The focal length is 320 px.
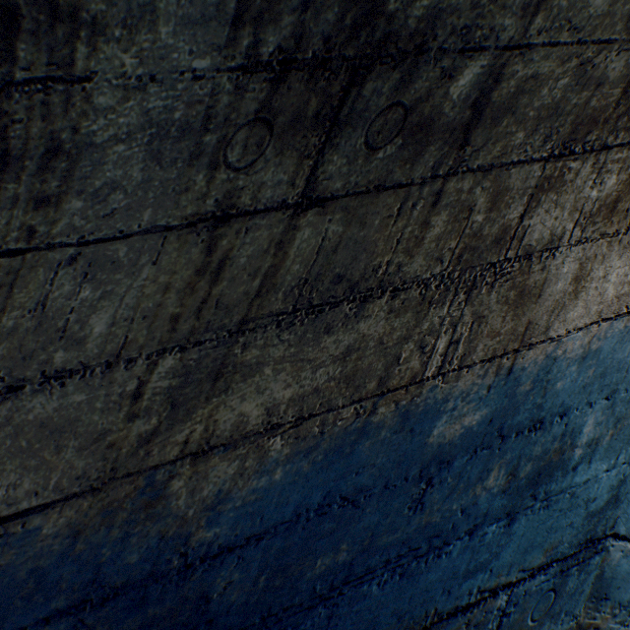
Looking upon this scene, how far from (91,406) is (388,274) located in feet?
2.58

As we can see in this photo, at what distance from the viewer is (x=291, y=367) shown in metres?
0.81

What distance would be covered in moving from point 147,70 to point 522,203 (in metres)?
1.00

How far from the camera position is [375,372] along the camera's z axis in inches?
34.4

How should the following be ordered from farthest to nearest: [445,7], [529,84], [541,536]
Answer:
[541,536] → [529,84] → [445,7]

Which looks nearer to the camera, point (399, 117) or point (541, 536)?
point (399, 117)

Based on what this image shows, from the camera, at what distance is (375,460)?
2.94 feet

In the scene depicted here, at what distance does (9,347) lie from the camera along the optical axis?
0.66 meters

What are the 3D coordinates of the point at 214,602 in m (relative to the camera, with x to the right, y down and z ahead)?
(-0.26, 0.75, 0.82)

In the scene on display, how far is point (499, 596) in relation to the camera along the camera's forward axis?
3.45 feet

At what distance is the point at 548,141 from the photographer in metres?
0.91

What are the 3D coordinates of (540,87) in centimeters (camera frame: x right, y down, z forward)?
(61, -61, 85)

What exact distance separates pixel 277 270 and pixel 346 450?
0.53 metres

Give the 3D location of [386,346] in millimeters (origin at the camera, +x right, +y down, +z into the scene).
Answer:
(198, 86, 875)

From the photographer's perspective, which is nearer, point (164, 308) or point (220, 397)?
point (164, 308)

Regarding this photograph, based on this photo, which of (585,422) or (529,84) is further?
(585,422)

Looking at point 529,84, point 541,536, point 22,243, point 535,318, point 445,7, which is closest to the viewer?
point 22,243

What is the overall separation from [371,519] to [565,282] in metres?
0.95

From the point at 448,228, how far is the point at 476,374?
1.46 ft

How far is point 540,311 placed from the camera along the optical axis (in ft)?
3.26

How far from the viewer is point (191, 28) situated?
581 millimetres

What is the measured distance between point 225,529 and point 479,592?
0.88 m

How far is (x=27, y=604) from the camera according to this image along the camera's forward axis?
714 millimetres
